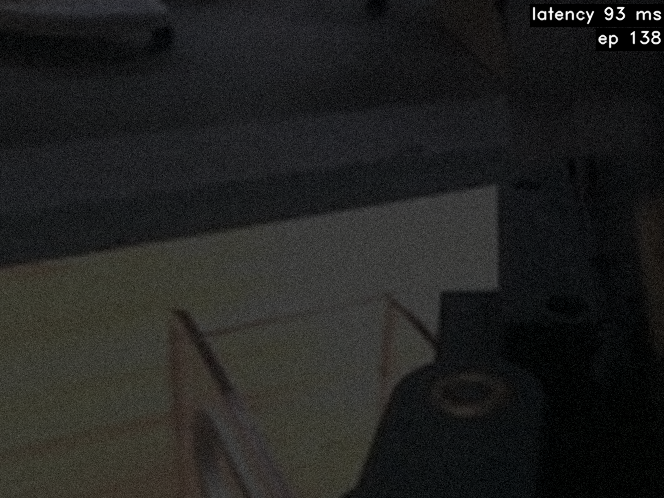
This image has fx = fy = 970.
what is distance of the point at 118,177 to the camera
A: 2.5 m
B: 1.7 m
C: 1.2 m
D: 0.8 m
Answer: B
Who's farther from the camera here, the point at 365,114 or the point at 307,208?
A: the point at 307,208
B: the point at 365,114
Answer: B
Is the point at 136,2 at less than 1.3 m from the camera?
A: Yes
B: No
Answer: B
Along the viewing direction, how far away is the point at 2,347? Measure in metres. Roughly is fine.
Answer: 0.5 m
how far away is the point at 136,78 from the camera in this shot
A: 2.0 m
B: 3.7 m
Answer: A
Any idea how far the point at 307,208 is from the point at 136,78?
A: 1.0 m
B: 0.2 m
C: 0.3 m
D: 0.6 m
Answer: D
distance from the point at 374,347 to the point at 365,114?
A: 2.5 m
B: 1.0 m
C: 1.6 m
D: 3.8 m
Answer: C
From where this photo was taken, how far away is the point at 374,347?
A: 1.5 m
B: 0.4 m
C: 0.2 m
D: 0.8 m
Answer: B
